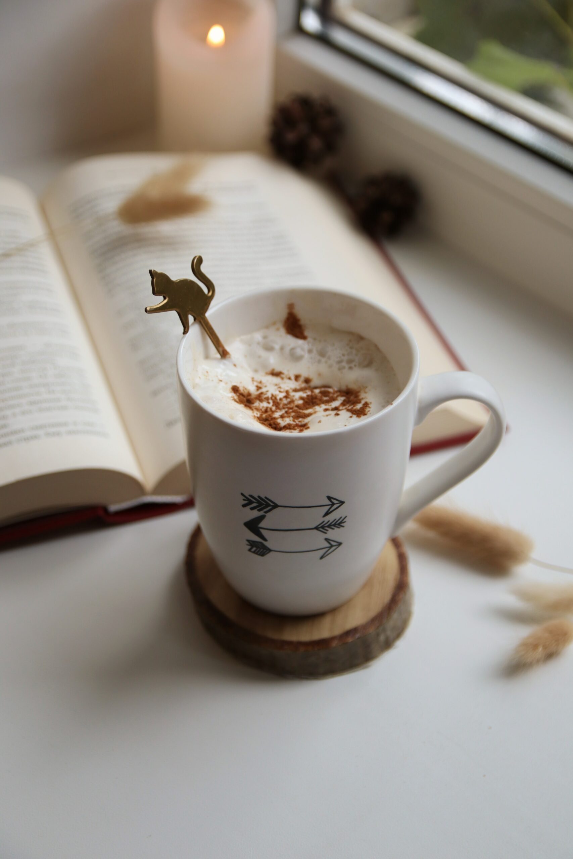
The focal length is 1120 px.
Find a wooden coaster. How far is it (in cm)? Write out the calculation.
Location: (303, 634)
Edges: (198, 615), (406, 623)
Size in the image = √((406 − 198)² + (623 − 615)²) = 208 px
Physical size ≈ 8.0 cm
Distance from the camera = focal length × physical size / size in the image = 1120 × 8.0 / 208 = 43.1 cm
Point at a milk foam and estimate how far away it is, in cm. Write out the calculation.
Location: (296, 373)
Edges: (191, 376), (392, 371)
Size in the image = √((392 − 191)² + (376 − 371)²) = 201 px
Physical size ≈ 7.4 cm
Distance from the camera = focal length × physical size / size in the image = 1120 × 7.4 / 201 = 41.2 cm
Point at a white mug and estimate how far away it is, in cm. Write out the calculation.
Location: (316, 478)
Edges: (241, 594), (398, 321)
Size in the image = √((398 − 241)² + (594 − 321)²) = 315 px
Physical size ≈ 11.0 cm
Distance from the camera = focal length × physical size / size in the image = 1120 × 11.0 / 315 = 39.1 cm
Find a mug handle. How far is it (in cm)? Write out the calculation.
Location: (463, 457)
Edges: (396, 533), (478, 376)
Size in the image = √((478 − 396)² + (533 − 376)²) = 177 px
Physical size ≈ 6.4 cm
Distance from the camera = focal length × physical size / size in the image = 1120 × 6.4 / 177 = 40.5 cm
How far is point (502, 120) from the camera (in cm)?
61.0
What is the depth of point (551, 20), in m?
0.596
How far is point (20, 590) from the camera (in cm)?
46.3
